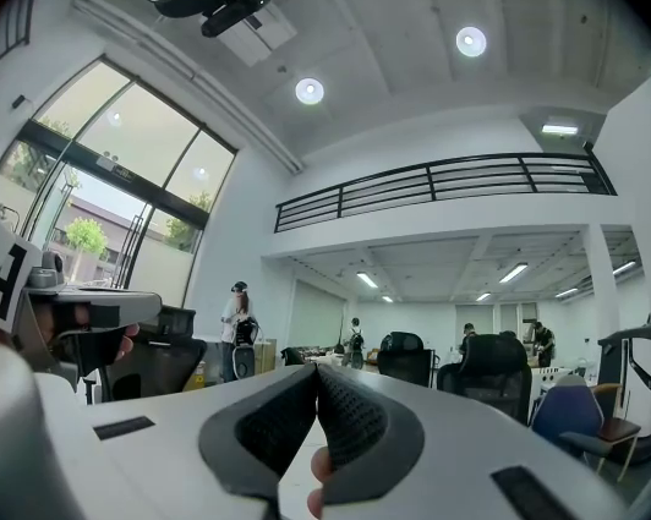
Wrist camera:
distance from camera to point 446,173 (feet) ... 8
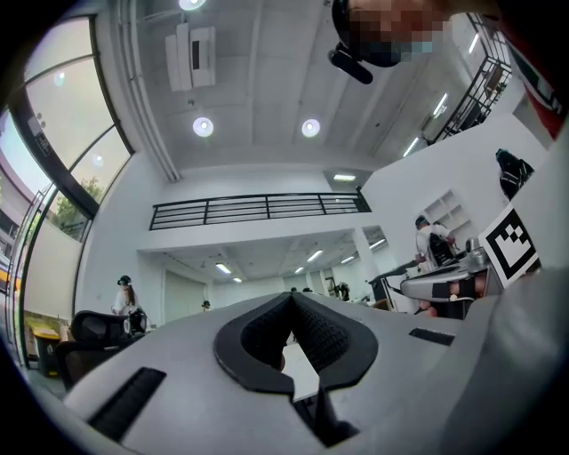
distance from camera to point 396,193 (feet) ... 9
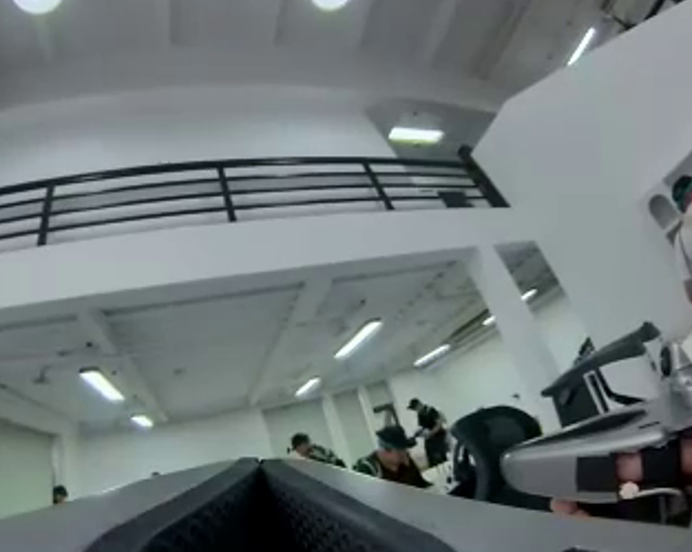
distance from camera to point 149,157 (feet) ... 9
